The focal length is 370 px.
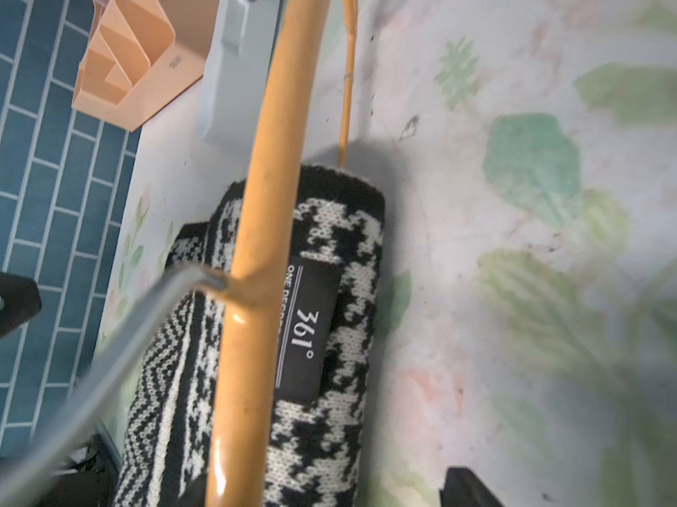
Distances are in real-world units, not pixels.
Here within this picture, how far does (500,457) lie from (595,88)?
0.126m

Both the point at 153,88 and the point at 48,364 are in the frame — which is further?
the point at 48,364

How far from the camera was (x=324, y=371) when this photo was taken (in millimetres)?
149

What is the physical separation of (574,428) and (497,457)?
1.07 inches

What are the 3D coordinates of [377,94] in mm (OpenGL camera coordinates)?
(22, 83, -215)

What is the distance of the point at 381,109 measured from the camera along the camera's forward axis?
21.0 centimetres

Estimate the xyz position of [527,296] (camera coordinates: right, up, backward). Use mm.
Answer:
(68, -15, -135)

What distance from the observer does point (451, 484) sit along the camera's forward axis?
0.090 m

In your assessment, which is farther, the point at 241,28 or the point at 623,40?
the point at 241,28

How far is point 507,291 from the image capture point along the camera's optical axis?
140 millimetres

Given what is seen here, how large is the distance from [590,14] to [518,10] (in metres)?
0.030

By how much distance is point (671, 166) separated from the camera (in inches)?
4.60

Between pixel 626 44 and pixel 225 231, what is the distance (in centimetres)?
18.5

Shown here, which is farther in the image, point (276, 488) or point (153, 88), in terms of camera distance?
point (153, 88)

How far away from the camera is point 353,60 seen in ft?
0.758

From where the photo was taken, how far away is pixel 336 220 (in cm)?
15.9

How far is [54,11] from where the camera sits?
23.03 inches
